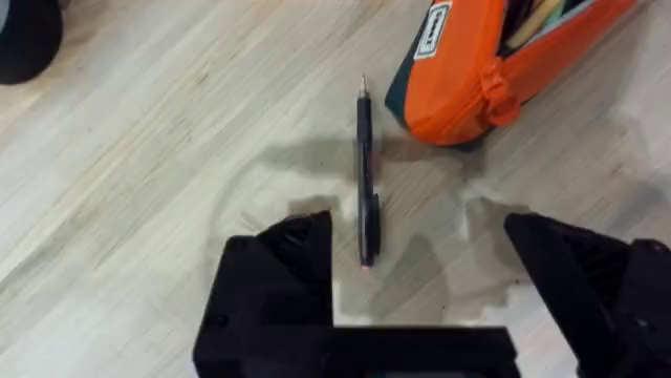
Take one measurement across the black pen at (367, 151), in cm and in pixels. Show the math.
True span ≈ 14.1 cm
Endpoints: (366, 84), (369, 268)
Span in the image = √((369 - 366)² + (268 - 84)²) = 184 px
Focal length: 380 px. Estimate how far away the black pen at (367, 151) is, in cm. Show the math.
Depth = focal length · true span / span in the image = 380 · 14.1 / 184 = 29.1 cm
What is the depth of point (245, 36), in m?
0.304
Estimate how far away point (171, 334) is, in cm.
30.5
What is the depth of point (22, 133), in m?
0.315
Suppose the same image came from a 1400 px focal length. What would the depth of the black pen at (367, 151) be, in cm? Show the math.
Depth = focal length · true span / span in the image = 1400 · 14.1 / 184 = 107.3 cm
